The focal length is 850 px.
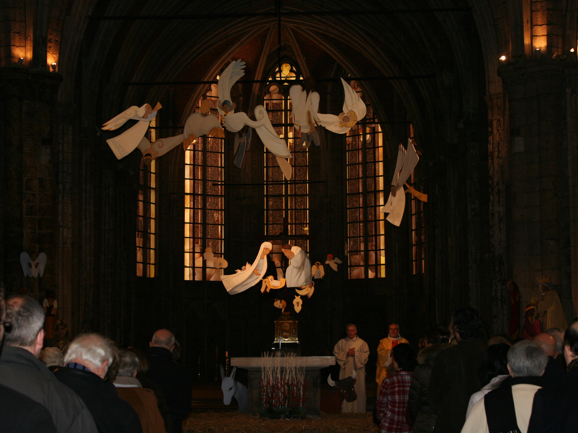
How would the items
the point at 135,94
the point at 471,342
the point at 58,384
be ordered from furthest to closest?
the point at 135,94
the point at 471,342
the point at 58,384

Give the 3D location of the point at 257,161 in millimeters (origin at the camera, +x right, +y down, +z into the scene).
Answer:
(-1006, -1757, 27269)

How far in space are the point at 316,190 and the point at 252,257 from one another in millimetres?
2975

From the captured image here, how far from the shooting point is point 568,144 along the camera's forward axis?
1243cm

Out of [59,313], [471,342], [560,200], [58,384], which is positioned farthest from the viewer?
[59,313]

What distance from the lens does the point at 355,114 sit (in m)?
12.2

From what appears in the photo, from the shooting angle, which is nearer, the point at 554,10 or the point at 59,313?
the point at 554,10

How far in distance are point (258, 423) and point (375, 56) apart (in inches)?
643

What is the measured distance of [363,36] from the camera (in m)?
23.9

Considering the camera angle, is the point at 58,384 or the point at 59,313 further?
the point at 59,313

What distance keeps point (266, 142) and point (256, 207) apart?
47.7 ft

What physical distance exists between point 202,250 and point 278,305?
7.38 metres

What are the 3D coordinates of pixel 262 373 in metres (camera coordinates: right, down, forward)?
(-0.32, 1.92, 10.40)

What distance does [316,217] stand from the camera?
27.0 meters

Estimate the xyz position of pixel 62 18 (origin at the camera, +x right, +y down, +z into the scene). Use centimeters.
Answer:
(-389, -340, 1457)

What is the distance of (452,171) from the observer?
793 inches

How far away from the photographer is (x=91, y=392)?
3779mm

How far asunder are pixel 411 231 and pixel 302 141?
12.7 meters

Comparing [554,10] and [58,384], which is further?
[554,10]

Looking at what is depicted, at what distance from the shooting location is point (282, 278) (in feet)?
59.8

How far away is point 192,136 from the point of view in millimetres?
13123

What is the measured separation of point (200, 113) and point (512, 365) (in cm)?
967

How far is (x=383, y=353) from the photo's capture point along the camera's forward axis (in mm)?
13018
